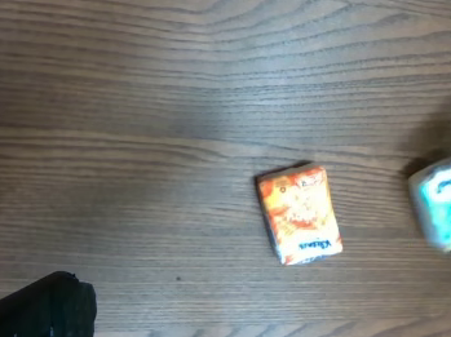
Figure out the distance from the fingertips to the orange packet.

Approx. 23.0 cm

